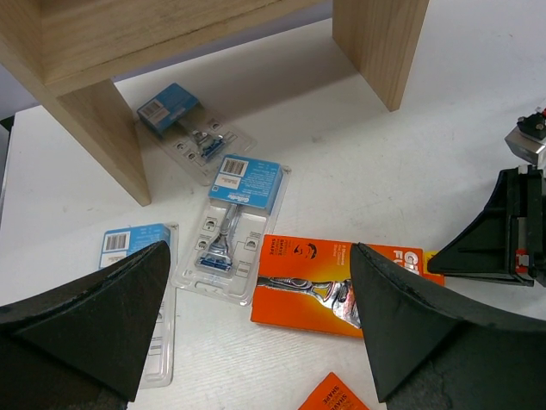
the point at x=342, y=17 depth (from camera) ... 532 mm
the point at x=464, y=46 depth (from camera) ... 542 mm
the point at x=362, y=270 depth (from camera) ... 129 mm
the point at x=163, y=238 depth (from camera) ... 427 mm
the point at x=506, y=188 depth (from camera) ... 305 mm
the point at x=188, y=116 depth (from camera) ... 530 mm
